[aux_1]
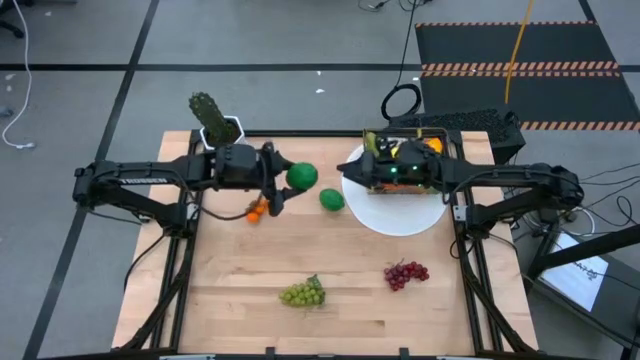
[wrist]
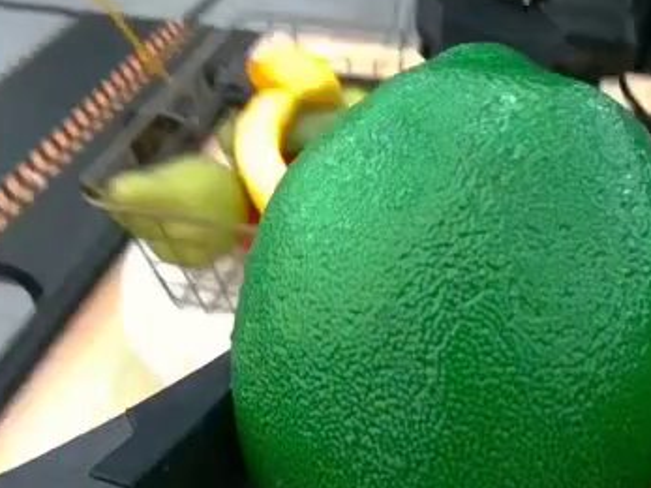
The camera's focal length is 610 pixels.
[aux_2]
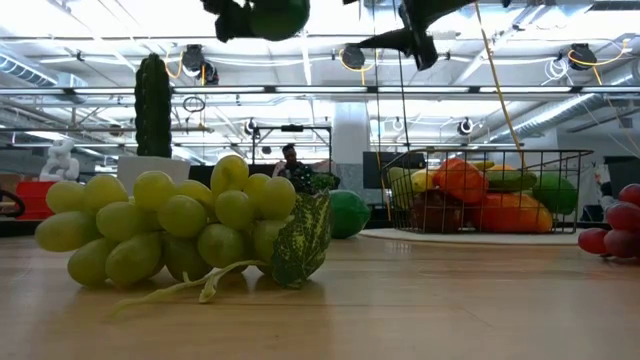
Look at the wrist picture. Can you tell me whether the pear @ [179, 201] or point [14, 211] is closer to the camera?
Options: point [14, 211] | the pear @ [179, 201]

the pear @ [179, 201]

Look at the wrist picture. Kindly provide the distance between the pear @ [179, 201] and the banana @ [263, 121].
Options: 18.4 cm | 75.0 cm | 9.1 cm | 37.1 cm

9.1 cm

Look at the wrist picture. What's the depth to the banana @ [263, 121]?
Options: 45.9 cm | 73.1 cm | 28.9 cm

45.9 cm

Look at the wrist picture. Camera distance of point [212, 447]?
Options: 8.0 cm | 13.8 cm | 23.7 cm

8.0 cm

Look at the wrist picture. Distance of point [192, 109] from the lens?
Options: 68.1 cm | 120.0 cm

68.1 cm

